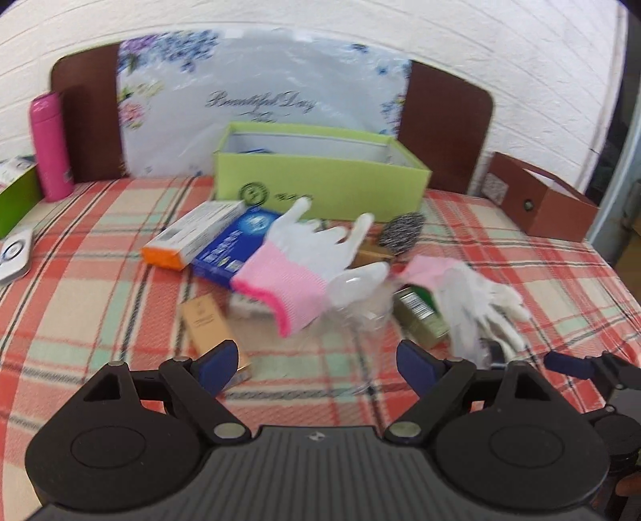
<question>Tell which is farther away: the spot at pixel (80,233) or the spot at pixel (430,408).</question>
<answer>the spot at pixel (80,233)</answer>
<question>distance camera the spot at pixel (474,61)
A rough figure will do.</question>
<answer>approximately 41 cm</answer>
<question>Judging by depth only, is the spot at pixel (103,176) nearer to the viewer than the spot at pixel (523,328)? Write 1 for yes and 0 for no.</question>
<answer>0</answer>
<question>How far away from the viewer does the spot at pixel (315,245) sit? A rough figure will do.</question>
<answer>approximately 28 cm</answer>
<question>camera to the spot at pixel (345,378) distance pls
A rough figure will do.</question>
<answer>approximately 23 cm</answer>
